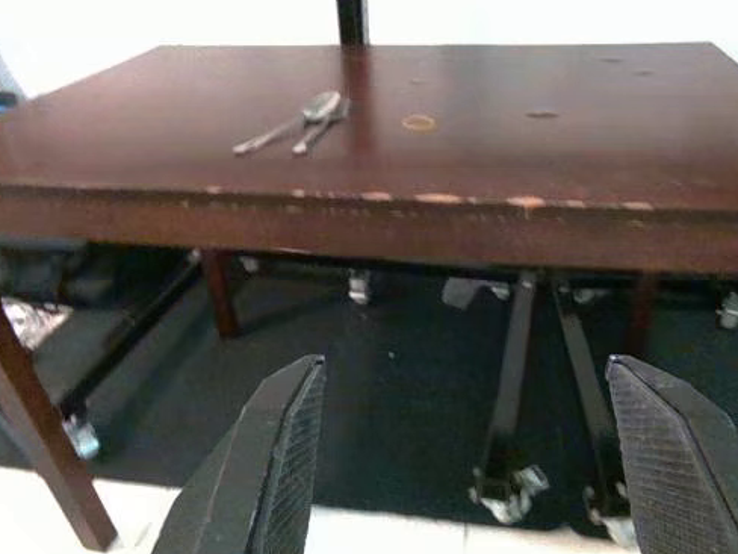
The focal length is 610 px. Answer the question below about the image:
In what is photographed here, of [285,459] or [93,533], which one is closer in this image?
[285,459]

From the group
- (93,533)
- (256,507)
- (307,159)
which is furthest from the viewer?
(93,533)

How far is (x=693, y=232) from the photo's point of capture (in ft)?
1.613

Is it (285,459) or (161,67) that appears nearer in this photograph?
(285,459)

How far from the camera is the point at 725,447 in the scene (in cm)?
8.0

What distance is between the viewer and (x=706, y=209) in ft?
1.563

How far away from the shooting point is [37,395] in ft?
2.712

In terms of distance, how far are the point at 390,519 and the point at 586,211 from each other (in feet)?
2.129

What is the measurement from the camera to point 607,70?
843 millimetres

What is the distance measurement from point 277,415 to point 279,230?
48.7 cm

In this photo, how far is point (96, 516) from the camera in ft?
3.094

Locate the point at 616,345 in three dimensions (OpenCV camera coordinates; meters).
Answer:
(0.502, 0.140, 1.222)

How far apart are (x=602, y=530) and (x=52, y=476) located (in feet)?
2.627

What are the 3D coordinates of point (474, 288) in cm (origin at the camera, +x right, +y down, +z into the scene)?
(25.2, 2.8, 146.2)

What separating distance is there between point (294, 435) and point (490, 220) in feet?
1.471

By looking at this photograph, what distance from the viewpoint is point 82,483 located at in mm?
912

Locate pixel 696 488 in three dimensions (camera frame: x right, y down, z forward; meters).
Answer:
(0.043, 0.028, 0.077)

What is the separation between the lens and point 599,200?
1.613 ft

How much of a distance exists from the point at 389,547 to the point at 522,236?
599 mm

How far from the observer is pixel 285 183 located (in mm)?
555

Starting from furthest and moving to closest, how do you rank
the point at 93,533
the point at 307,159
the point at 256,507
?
the point at 93,533 > the point at 307,159 > the point at 256,507

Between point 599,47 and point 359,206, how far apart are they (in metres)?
0.630

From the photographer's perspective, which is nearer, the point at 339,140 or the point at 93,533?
the point at 339,140
